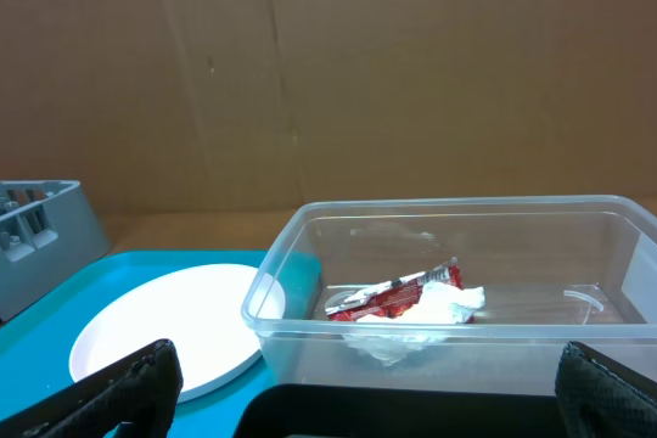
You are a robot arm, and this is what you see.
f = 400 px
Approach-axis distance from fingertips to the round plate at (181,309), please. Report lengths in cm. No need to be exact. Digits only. 26
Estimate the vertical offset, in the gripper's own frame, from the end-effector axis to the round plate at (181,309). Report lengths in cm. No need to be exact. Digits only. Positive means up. -19
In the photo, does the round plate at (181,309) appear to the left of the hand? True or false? true
